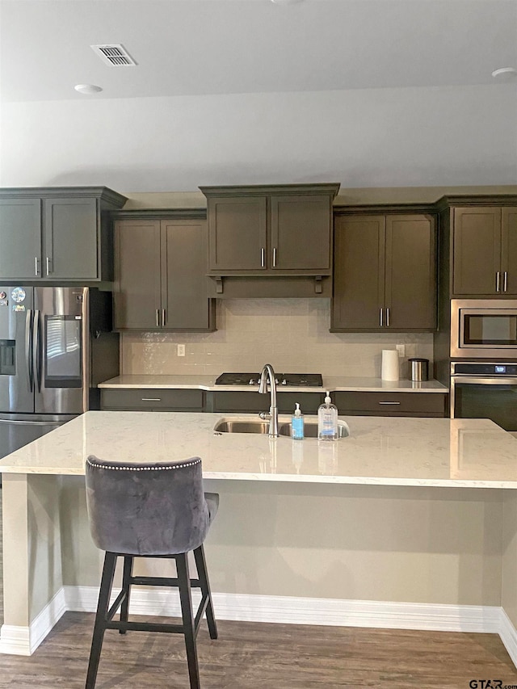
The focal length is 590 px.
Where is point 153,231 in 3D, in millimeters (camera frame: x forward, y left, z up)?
(4660, 825, 892)

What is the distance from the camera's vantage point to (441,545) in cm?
259

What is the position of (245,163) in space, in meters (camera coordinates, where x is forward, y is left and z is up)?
(4.81, 0.10, 1.47)

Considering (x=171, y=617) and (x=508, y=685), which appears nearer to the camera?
(x=508, y=685)

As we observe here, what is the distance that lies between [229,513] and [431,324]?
2492 millimetres

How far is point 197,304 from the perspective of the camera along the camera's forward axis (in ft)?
15.3

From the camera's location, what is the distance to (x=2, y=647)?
2490 mm

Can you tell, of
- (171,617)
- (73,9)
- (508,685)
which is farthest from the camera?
(73,9)

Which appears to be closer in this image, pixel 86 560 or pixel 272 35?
pixel 86 560

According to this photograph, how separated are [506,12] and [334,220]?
1.69 m

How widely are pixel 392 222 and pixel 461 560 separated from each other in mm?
2660

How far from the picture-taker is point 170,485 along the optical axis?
6.71ft

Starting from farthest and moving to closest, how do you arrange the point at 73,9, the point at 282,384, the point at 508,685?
the point at 282,384 > the point at 73,9 > the point at 508,685

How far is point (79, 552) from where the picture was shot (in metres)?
2.78

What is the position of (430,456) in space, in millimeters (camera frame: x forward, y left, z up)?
(2355, -684, -448)

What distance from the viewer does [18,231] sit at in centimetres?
450

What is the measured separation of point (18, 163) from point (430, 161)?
3394 mm

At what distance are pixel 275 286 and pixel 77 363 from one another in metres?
1.60

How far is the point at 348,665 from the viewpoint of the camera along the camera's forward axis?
240cm

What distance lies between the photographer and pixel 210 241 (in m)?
4.47

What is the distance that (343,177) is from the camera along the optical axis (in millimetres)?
4738

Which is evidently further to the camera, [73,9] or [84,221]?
[84,221]

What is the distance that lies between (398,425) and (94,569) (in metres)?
1.62
